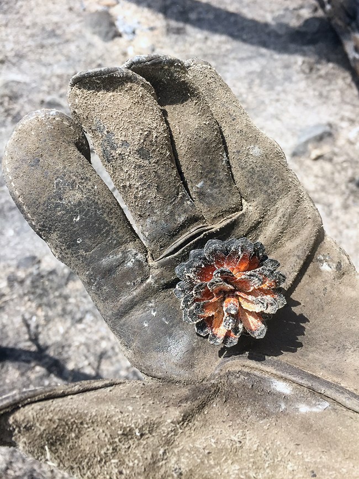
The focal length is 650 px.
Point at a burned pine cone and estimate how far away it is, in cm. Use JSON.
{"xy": [230, 289], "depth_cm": 28.7}
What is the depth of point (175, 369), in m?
0.304
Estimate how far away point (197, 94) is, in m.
0.336
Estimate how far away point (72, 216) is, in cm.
30.2
